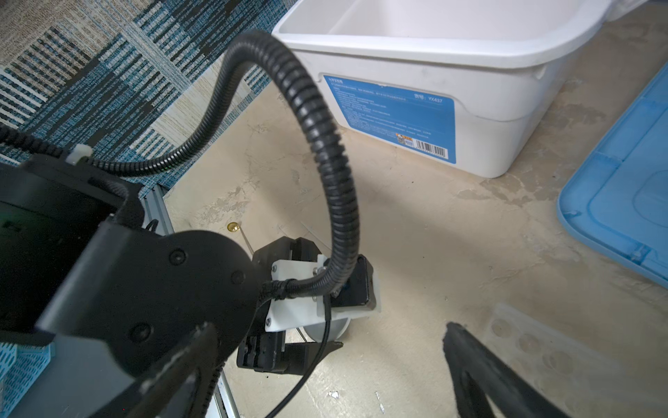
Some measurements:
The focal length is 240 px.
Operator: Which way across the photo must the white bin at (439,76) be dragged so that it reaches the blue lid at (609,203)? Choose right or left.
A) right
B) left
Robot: A)
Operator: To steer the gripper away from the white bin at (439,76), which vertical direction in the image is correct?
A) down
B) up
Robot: A)
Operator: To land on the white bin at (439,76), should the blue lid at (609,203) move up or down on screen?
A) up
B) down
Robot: A)
